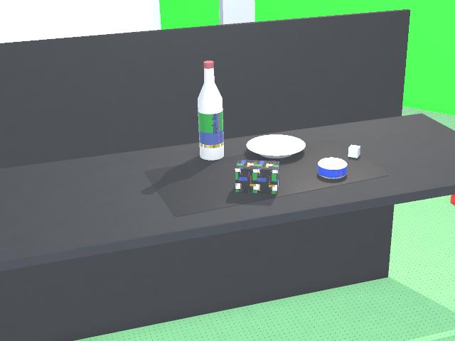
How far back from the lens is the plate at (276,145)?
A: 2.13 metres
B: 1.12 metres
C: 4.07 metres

A

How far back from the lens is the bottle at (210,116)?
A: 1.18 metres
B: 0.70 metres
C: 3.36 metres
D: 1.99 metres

D

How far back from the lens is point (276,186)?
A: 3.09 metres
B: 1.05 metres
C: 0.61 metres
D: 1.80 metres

D

